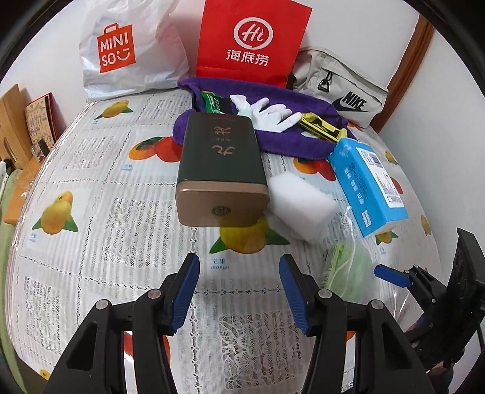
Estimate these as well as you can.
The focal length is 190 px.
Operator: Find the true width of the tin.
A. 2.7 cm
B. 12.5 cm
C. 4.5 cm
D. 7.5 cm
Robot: D.
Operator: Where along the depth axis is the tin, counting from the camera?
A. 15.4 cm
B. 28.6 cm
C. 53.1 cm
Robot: A.
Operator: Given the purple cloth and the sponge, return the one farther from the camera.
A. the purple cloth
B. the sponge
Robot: A.
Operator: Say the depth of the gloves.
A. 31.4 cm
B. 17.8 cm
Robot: A.
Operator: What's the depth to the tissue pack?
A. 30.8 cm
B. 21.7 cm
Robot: B.
